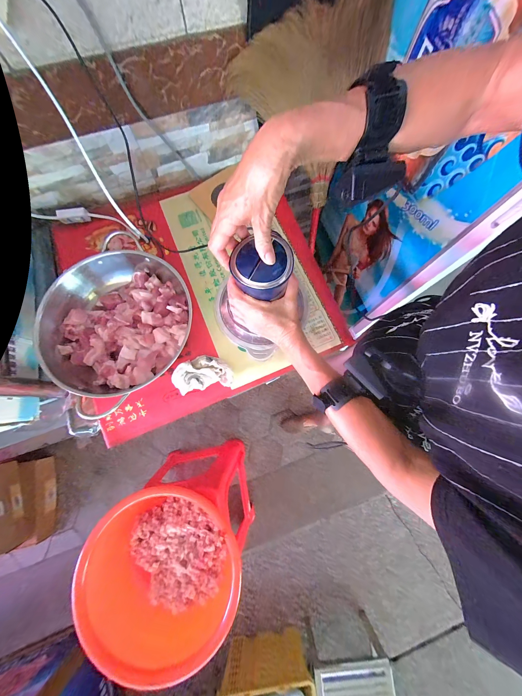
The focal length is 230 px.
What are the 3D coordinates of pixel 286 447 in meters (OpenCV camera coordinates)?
(0.125, 0.486, 1.107)

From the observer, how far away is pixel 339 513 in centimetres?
107.2

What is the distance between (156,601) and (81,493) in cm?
72.2

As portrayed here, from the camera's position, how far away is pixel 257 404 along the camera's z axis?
119.6cm

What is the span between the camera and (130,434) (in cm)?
46.6

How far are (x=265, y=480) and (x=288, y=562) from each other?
351 mm

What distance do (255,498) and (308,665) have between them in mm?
554

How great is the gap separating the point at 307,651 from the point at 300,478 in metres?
0.586

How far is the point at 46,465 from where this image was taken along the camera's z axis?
1033 mm

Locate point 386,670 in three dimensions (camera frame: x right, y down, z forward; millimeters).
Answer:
(428, 1105, 775)

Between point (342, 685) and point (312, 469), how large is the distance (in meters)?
0.657

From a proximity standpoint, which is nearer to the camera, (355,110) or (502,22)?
(355,110)

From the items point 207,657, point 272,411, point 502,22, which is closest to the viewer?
point 502,22

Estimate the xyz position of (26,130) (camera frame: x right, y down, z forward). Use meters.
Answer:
(-0.442, -0.410, 0.426)

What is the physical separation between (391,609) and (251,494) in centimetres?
75.8

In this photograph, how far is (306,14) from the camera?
39.4 centimetres

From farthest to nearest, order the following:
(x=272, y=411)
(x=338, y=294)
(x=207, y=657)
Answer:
(x=272, y=411) → (x=338, y=294) → (x=207, y=657)

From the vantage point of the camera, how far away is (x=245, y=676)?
31.80 inches

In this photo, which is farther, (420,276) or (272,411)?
(272,411)

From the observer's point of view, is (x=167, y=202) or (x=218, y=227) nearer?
(x=218, y=227)

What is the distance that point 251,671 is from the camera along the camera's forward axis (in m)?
0.819

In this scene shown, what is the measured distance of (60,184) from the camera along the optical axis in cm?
52.3

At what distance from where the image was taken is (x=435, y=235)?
48.4 centimetres
